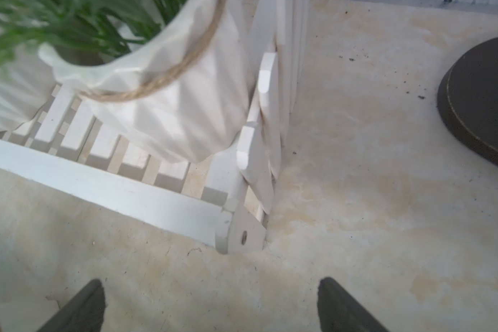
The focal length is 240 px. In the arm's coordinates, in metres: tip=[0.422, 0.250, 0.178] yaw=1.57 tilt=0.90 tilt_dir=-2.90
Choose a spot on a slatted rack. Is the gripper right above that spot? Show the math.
Slatted rack: pixel (64, 151)
Spot straight below the gripper: (262, 266)
Offset right in the picture: about -0.120 m
Offset up in the picture: about 0.073 m
Picture right, in the arm's axes = (cos(yaw), sin(yaw)) = (cos(1.57), sin(1.57)) = (0.001, 1.000)
Picture up, in the arm's axes = (-sin(yaw), cos(yaw)) = (-1.000, 0.001)
Move = offset right * picture right + offset up * picture up = -0.120 * (0.001, 1.000) + 0.073 * (-1.000, 0.001) = (-0.073, -0.120) m
Target = tip + move = (0.422, 0.250) + (-0.073, -0.120) = (0.349, 0.130) m
Distance to move = sqrt((-0.073)^2 + (-0.120)^2) = 0.140 m
Lined up (within 0.02 m)? 0.140 >= 0.02, so no
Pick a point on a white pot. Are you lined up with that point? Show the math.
White pot: pixel (183, 122)
Spot straight below the gripper: (262, 266)
Offset right in the picture: about -0.008 m
Offset up in the picture: about 0.057 m
Picture right, in the arm's axes = (cos(yaw), sin(yaw)) = (cos(1.57), sin(1.57)) = (0.001, 1.000)
Picture up, in the arm's axes = (-sin(yaw), cos(yaw)) = (-1.000, 0.001)
Move = offset right * picture right + offset up * picture up = -0.008 * (0.001, 1.000) + 0.057 * (-1.000, 0.001) = (-0.057, -0.008) m
Target = tip + move = (0.422, 0.250) + (-0.057, -0.008) = (0.365, 0.242) m
Distance to move = sqrt((-0.057)^2 + (-0.008)^2) = 0.058 m
Lined up (within 0.02 m)? 0.058 >= 0.02, so no
